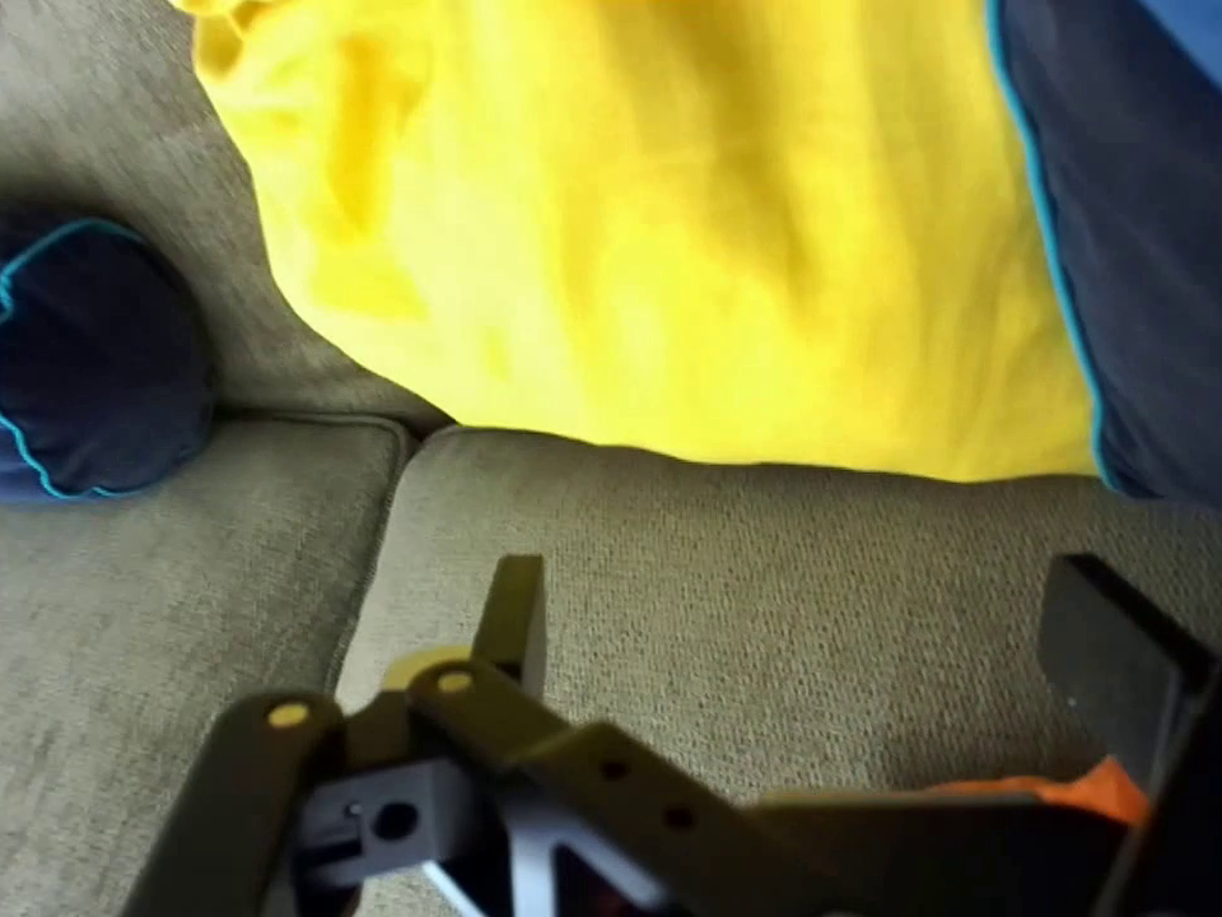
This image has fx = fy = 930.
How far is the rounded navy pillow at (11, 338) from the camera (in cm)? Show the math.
Actual size ≈ 16.9 cm
Opposite edges: (11, 203), (11, 501)
Apparent size = 501 - 203 = 298 px
Depth = focal length * actual size / apparent size = 930 * 16.9 / 298 = 52.7 cm
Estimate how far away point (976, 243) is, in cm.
25.7
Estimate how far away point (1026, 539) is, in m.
0.36
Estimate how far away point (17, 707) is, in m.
0.53
